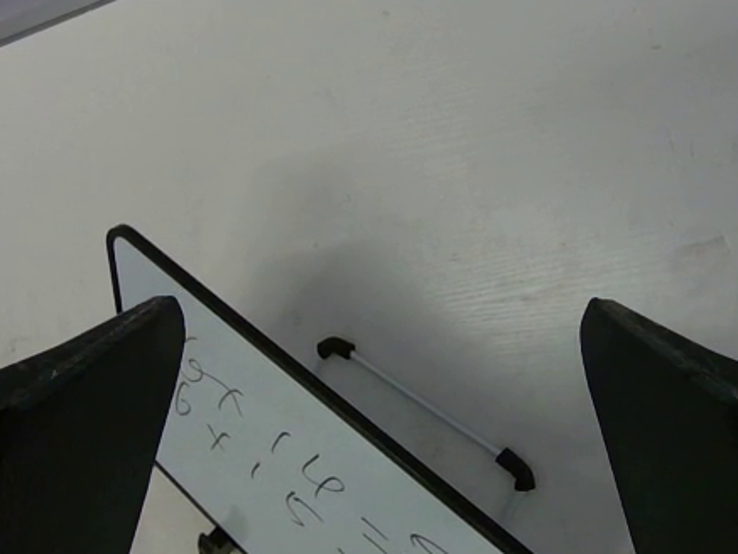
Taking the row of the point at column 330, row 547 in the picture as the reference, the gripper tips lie above it.
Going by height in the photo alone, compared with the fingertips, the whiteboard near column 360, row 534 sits lower.
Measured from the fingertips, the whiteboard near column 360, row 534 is 19.8 cm away.
